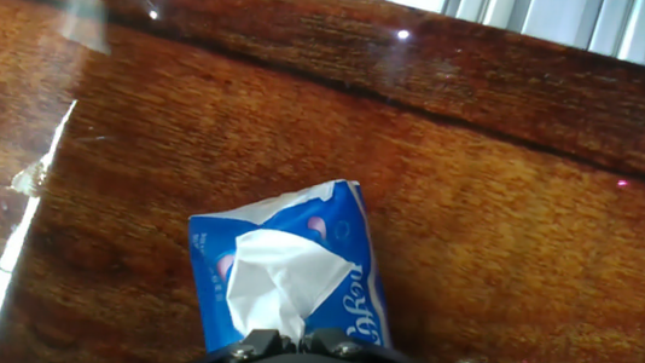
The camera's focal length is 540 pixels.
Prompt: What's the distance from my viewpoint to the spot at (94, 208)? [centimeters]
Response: Approximately 35.7 centimeters.

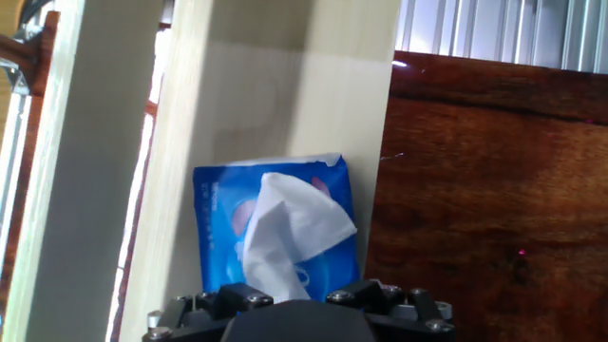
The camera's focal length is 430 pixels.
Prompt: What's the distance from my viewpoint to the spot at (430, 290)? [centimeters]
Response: Approximately 53.9 centimeters.

